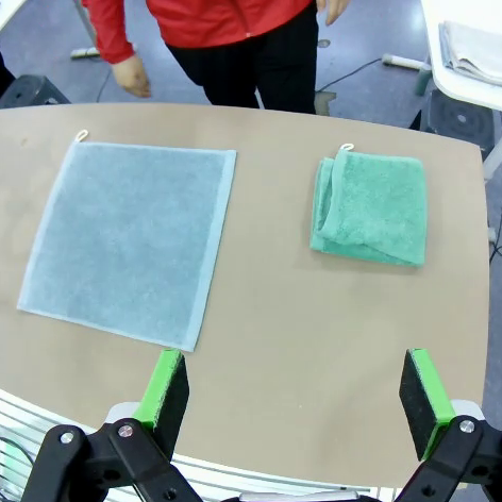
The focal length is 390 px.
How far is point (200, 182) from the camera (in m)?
0.628
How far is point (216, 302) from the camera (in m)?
0.563
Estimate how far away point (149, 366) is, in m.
0.535
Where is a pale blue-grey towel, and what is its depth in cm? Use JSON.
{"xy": [129, 237], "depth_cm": 60.1}
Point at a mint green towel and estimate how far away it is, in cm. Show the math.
Location: (371, 205)
Edges: (314, 197), (427, 211)
Apparent span = sqrt((427 - 314)^2 + (211 - 197)^2) = 114 px
Physical span: about 18.0 cm
Distance = focal length * physical span / apparent span = 390 * 18.0 / 114 = 61.6 cm
